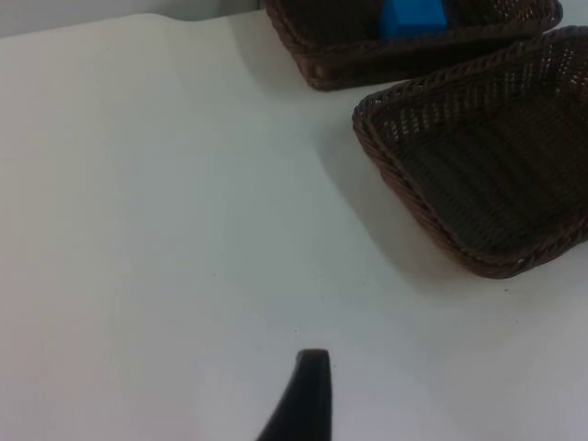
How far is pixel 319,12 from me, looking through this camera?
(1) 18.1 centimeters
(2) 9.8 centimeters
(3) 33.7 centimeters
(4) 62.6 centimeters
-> (4)
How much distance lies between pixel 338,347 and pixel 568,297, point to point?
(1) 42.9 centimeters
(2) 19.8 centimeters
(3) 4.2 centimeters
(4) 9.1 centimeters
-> (2)
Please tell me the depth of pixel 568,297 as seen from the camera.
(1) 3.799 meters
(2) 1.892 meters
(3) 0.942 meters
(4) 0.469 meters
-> (4)
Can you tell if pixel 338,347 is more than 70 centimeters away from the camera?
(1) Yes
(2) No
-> (2)
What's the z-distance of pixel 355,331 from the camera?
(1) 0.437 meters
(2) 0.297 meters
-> (1)
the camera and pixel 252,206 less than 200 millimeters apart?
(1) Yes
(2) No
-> (2)
